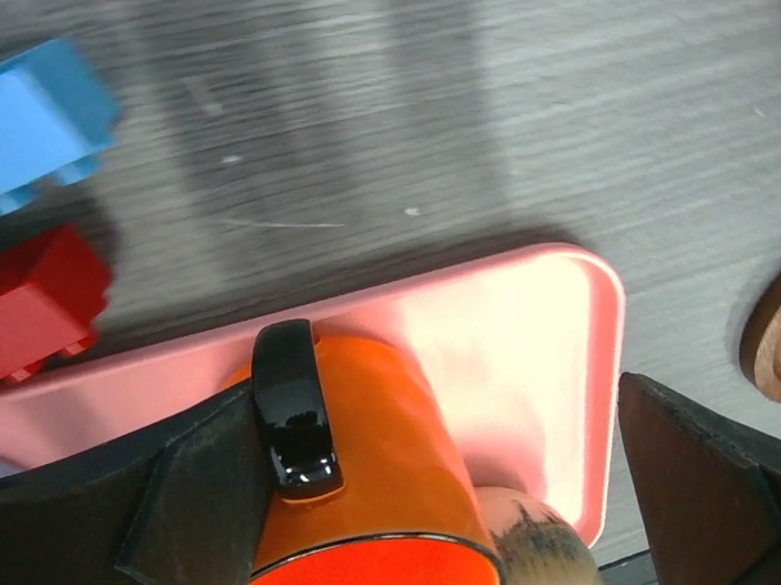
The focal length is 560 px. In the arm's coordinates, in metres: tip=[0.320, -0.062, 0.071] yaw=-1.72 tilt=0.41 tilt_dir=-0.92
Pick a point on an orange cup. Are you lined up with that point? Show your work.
Orange cup: at (388, 451)
Spot straight below the gripper: (416, 295)
Error right in the picture ≈ -0.020 m
Error up in the picture ≈ -0.014 m
Picture right, in the arm's axes = (cos(yaw), sin(yaw)) = (cos(-1.72), sin(-1.72)) = (-0.149, -0.989)
Picture up, in the arm's axes = (-sin(yaw), cos(yaw)) = (0.989, -0.149)
Move = error right * picture right + error up * picture up = -0.020 * (-0.149, -0.989) + (-0.014) * (0.989, -0.149) = (-0.011, 0.022) m
Goal = tip + move = (0.320, -0.062) + (-0.011, 0.022) = (0.309, -0.040) m
Length of the move = sqrt((-0.011)^2 + 0.022^2) = 0.025 m
Lined up (within 0.02 m)? 0.025 >= 0.02, so no
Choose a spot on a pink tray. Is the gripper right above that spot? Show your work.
Pink tray: at (505, 321)
Spot straight below the gripper: (416, 295)
Error right in the picture ≈ 0.037 m
Error up in the picture ≈ -0.025 m
Picture right, in the arm's axes = (cos(yaw), sin(yaw)) = (cos(-1.72), sin(-1.72)) = (-0.149, -0.989)
Picture up, in the arm's axes = (-sin(yaw), cos(yaw)) = (0.989, -0.149)
Move = error right * picture right + error up * picture up = 0.037 * (-0.149, -0.989) + (-0.025) * (0.989, -0.149) = (-0.030, -0.033) m
Goal = tip + move = (0.320, -0.062) + (-0.030, -0.033) = (0.290, -0.095) m
Length of the move = sqrt((-0.030)^2 + (-0.033)^2) = 0.045 m
Lined up (within 0.02 m)? 0.045 >= 0.02, so no
